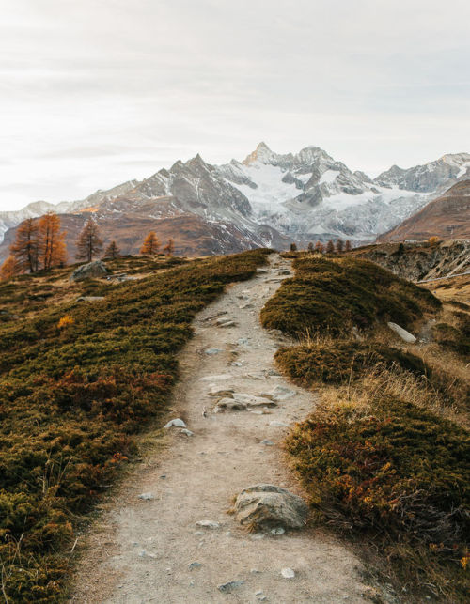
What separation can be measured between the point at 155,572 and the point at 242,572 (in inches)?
41.8

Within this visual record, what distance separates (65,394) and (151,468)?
11.9ft

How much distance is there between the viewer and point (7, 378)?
11758 millimetres

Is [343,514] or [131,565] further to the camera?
[343,514]

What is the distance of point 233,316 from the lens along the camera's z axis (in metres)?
19.4

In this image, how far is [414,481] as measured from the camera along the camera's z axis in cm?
584

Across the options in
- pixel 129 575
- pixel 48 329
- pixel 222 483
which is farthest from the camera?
pixel 48 329

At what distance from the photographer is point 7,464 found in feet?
20.1

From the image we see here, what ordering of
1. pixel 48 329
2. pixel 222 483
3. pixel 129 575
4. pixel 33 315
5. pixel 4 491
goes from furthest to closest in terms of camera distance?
pixel 33 315 > pixel 48 329 > pixel 222 483 > pixel 4 491 > pixel 129 575

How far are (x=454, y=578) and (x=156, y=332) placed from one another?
42.1 ft

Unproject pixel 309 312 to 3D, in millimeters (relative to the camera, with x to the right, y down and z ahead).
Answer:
(3554, 492, 17875)

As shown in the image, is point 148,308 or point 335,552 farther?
point 148,308

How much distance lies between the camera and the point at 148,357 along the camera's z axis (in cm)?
1286

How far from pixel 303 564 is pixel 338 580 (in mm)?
460

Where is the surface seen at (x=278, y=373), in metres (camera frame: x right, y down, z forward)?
(1.47, 2.40, 12.63)

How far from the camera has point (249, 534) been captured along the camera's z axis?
5328 millimetres

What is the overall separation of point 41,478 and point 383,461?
18.6 ft

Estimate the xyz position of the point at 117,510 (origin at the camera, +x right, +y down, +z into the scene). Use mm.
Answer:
(-1838, 3277, 5902)

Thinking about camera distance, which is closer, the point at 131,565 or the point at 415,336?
the point at 131,565

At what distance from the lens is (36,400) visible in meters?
9.29

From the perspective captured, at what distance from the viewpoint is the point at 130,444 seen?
791cm

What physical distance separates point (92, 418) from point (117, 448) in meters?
1.50

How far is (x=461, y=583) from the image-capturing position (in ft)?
15.0
